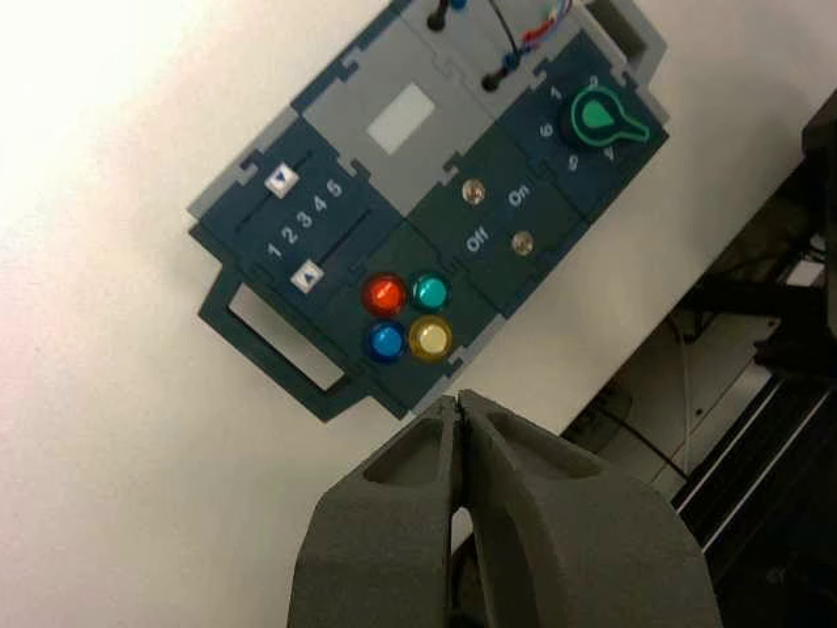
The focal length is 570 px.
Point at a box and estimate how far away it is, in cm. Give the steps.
Location: (429, 223)
Edges: (321, 72), (545, 279)
Size in the image = sqrt((545 - 321)^2 + (279 - 72)^2) = 305 px
True size: about 22.0 cm
Depth = focal length * true size / size in the image = 570 * 22.0 / 305 = 41.1 cm
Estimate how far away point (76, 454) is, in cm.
45.5
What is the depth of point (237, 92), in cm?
45.7
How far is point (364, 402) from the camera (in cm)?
50.4
